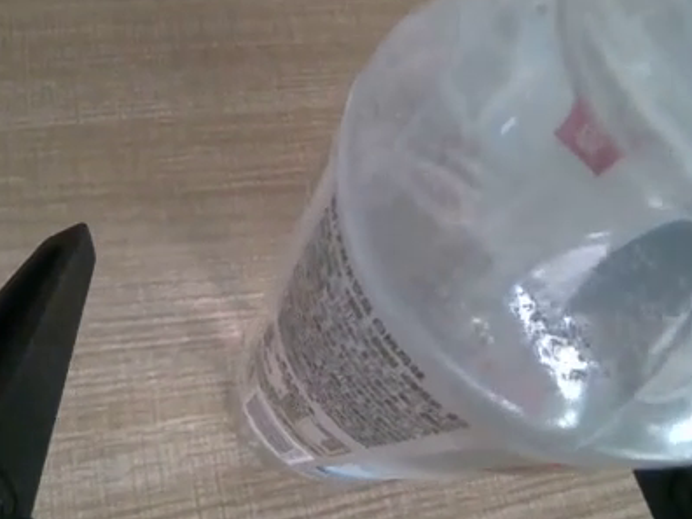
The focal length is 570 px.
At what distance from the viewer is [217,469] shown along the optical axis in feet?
0.608

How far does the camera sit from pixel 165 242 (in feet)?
0.676

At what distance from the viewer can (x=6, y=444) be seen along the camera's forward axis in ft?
0.234

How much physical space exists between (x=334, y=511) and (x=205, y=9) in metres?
0.211

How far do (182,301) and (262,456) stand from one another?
62 mm

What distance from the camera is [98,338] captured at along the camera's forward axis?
0.187 meters

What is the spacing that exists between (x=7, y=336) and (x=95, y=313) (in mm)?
116

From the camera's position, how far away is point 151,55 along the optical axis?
230 millimetres

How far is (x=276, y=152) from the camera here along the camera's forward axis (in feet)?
0.768

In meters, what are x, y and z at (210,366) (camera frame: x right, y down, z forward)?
(-0.048, 0.038, 0.196)

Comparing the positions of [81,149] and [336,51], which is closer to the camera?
[81,149]

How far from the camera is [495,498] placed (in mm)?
214

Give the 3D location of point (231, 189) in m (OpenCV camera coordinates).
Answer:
(-0.046, -0.028, 0.222)

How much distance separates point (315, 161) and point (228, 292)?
0.069 meters

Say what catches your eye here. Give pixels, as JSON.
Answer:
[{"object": "clear bottle", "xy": [533, 219]}]

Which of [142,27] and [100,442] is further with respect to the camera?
[142,27]

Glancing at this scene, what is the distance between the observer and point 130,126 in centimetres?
21.7
